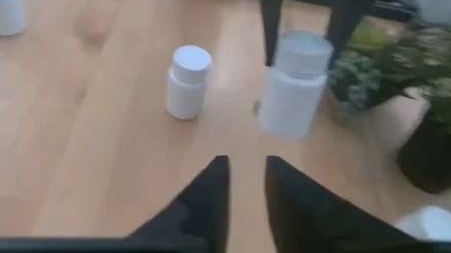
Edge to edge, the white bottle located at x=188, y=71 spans 3.6 centimeters.
